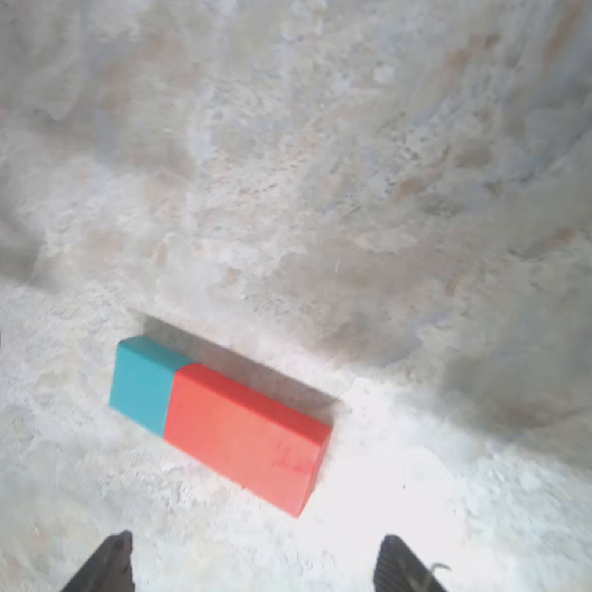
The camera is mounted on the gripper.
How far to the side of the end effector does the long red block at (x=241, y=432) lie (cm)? Approximately 0.5 cm to the left.
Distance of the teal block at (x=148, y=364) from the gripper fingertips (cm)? My estimate: 8.4 cm.
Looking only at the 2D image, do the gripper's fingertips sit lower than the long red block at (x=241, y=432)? Yes.
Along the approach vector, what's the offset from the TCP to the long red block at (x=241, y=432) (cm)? The long red block at (x=241, y=432): 4.9 cm.
